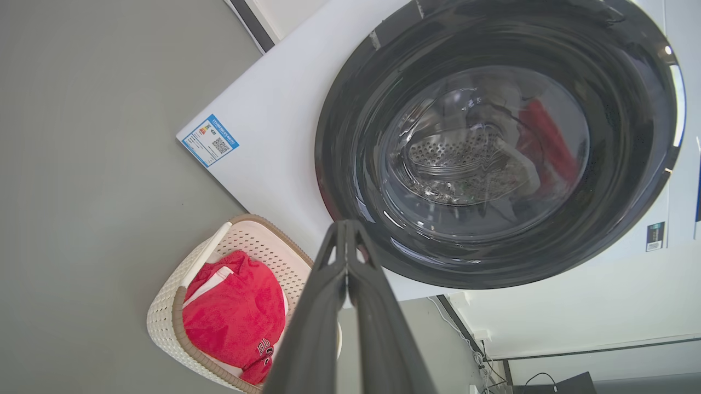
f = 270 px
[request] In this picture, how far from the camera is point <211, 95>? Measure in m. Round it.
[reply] 0.62 meters
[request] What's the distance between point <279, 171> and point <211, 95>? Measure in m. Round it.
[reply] 0.30 meters
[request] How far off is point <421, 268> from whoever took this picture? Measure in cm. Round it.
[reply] 49 centimeters
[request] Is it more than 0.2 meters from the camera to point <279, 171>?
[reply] Yes
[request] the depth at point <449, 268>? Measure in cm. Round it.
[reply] 48 centimeters
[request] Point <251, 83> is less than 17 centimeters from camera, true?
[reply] No
